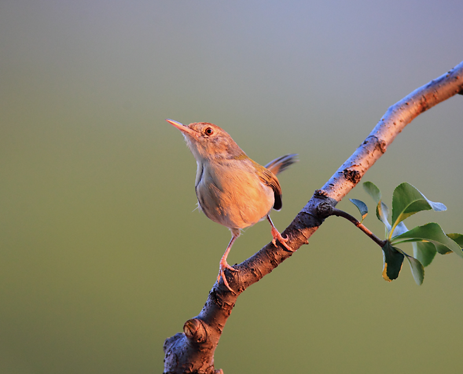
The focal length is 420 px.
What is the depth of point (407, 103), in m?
0.220
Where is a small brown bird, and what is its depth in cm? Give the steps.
Pixel: (232, 183)
Endpoints: (200, 123), (291, 251)
Size in the image = sqrt((291 - 200)^2 + (251 - 123)^2) = 157 px
Physical size: about 7.9 cm
Depth = focal length * physical size / size in the image = 420 * 7.9 / 157 = 21.1 cm
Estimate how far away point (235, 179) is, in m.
0.207
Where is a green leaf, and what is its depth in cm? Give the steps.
Pixel: (410, 203)
Endpoints: (392, 204), (443, 204)
Size in the image = 443 - 392 = 51 px
Physical size: about 2.3 cm
Depth = focal length * physical size / size in the image = 420 * 2.3 / 51 = 18.9 cm
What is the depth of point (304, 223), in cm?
19.8
